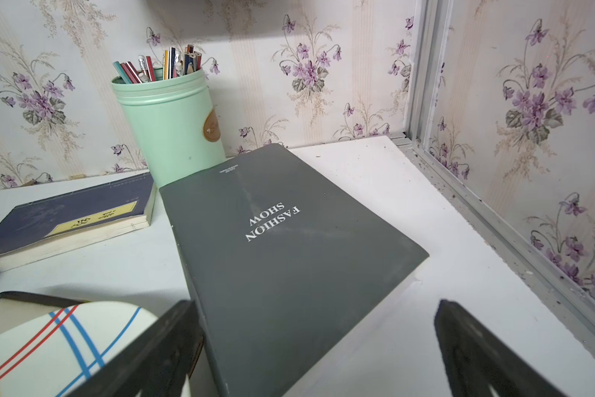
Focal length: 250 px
### 0.56 metres forward along the gripper axis — would that still leave it short of the pencil cup?
no

### How far does the hand have to reach forward to get level with the blue book at (53, 225)? (in metres) Number only.
0.194

### up/down in my cam frame to face the pencil cup
up

